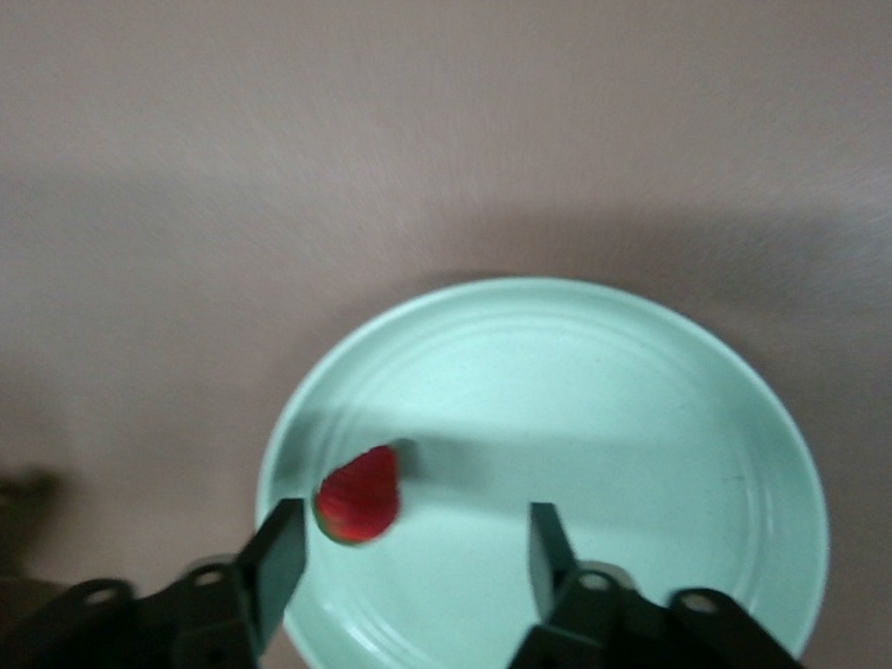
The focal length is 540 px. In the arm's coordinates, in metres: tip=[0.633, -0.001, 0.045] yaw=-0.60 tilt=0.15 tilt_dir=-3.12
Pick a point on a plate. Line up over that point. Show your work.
Plate: pixel (577, 396)
Going straight down, the gripper lands at: (440, 475)
Offset right in the image ~ 0.053 m
Offset up in the image ~ 0.035 m
Image right, in the arm's axes = (cos(yaw), sin(yaw)) = (cos(-0.60), sin(-0.60)) = (0.825, -0.565)
Image up, in the arm's axes = (-sin(yaw), cos(yaw)) = (0.565, 0.825)
Move = offset right * image right + offset up * image up = 0.053 * (0.825, -0.565) + 0.035 * (0.565, 0.825) = (0.064, -0.001) m
Target = tip + move = (0.633, -0.001) + (0.064, -0.001) = (0.697, -0.002) m
Distance to move = sqrt(0.064**2 + (-0.001)**2) = 0.064 m
Lined up to begin with (within 0.02 m)? 0.064 >= 0.02, so no
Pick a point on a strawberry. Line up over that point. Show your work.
Strawberry: pixel (357, 498)
Going straight down, the gripper lands at: (440, 475)
Offset right in the image ~ -0.023 m
Offset up in the image ~ 0.007 m, after correcting for the viewing angle (in raw pixels, the point is below the landing spot)
Image right, in the arm's axes = (cos(yaw), sin(yaw)) = (cos(-0.60), sin(-0.60)) = (0.825, -0.565)
Image up, in the arm's axes = (-sin(yaw), cos(yaw)) = (0.565, 0.825)
Move = offset right * image right + offset up * image up = -0.023 * (0.825, -0.565) + 0.007 * (0.565, 0.825) = (-0.015, 0.019) m
Target = tip + move = (0.633, -0.001) + (-0.015, 0.019) = (0.618, 0.018) m
Distance to move = sqrt((-0.015)**2 + 0.019**2) = 0.024 m
Lined up to begin with (within 0.02 m)? 0.024 >= 0.02, so no
